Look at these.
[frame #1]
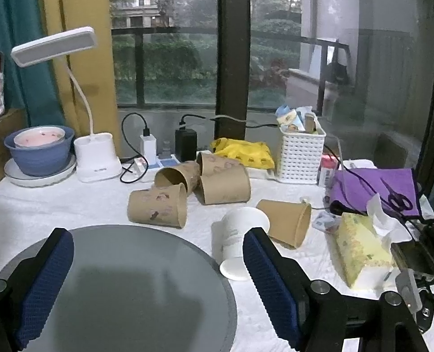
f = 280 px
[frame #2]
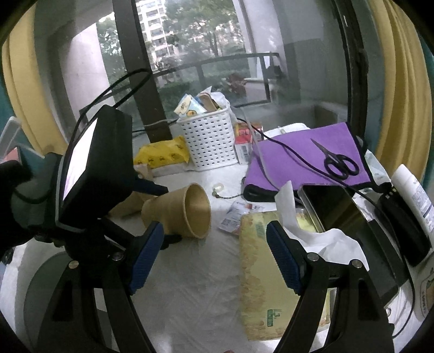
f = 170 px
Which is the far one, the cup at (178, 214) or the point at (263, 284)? The cup at (178, 214)
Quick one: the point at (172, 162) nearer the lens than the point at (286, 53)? Yes
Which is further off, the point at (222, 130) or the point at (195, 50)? The point at (195, 50)
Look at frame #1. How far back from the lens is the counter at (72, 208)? 450 mm
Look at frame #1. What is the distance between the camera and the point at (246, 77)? 641 mm
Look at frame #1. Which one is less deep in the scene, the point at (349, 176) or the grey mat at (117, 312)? The grey mat at (117, 312)
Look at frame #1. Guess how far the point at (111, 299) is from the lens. 294 mm
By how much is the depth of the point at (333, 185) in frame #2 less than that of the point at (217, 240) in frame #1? 244 mm
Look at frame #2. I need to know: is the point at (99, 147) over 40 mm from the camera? Yes
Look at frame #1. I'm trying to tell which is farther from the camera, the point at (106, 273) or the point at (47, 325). The point at (106, 273)
